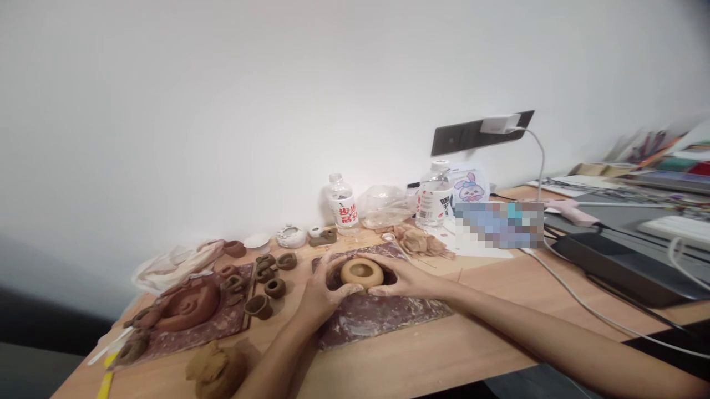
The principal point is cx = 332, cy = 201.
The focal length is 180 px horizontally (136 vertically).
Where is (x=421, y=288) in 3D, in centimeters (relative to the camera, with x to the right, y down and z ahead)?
(12.9, 16.8, 25.5)

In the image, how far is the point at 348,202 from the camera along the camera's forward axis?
40.4cm

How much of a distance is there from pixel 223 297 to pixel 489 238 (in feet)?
2.027

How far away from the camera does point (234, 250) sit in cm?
44.7

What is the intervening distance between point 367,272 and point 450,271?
157 millimetres

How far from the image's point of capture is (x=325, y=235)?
43.8 cm

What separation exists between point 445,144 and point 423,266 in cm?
38.5

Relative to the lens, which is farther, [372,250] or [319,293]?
[372,250]

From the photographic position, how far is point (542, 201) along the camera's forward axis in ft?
1.459

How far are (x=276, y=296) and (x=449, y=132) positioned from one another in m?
0.600

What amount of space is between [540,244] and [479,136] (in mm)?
346

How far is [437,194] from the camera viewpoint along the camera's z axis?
0.364 m

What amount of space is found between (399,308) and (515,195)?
1.829 feet

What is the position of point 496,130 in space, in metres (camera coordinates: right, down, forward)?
(0.366, -0.210, 0.391)

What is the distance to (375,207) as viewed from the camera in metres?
0.510

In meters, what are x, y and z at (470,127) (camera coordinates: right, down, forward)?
(0.332, -0.234, 0.422)

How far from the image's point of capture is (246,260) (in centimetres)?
44.6

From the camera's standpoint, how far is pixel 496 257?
0.343 m

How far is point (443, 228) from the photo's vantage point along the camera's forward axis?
0.443 meters
